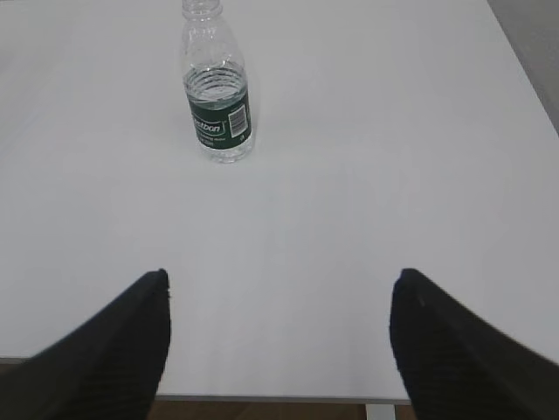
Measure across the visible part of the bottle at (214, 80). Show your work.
Physical span ≈ 5.7 cm
Opposite edges: (184, 84), (246, 76)
Span in pixels = sqrt((246 - 184)^2 + (84 - 76)^2) = 63 px
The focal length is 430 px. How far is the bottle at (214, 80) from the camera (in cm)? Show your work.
Depth = focal length * physical span / span in pixels = 430 * 5.7 / 63 = 38.9 cm
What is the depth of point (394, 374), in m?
0.315
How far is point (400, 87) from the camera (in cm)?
51.9
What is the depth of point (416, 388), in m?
0.098
